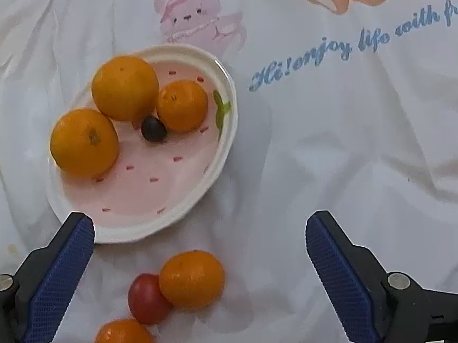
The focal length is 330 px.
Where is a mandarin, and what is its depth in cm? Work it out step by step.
Position in the image: (182, 105)
Edges: (182, 79), (182, 133)
Apparent size = 133 - 79 = 54 px
Physical size ≈ 4.6 cm
Depth = focal length * physical size / apparent size = 330 * 4.6 / 54 = 28.1 cm
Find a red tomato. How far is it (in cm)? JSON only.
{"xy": [147, 299], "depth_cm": 20.3}
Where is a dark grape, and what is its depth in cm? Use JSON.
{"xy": [153, 129], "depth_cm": 28.2}
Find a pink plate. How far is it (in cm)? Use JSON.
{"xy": [160, 196], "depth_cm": 26.2}
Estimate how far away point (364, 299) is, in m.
0.07
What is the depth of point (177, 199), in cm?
24.7
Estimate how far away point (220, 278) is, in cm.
19.7
